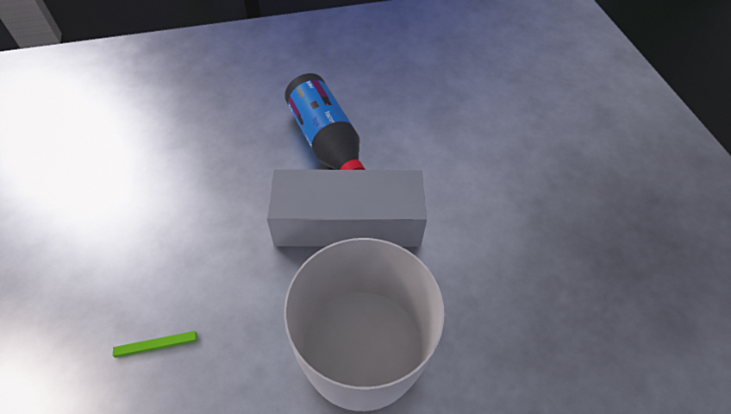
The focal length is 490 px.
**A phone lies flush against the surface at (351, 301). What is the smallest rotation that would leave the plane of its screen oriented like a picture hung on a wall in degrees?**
90

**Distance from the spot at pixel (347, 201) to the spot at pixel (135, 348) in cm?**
26

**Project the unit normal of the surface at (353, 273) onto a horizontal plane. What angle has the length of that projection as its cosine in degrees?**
4

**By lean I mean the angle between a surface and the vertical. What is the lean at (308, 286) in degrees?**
3

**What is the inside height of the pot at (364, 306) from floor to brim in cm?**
10

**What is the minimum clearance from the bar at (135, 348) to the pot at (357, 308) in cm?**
11

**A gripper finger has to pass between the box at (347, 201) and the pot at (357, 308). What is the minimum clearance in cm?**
6

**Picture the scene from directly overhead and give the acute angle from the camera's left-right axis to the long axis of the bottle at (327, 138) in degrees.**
64

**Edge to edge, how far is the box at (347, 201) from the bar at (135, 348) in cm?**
13

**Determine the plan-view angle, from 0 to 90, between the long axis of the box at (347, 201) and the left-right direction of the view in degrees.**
0

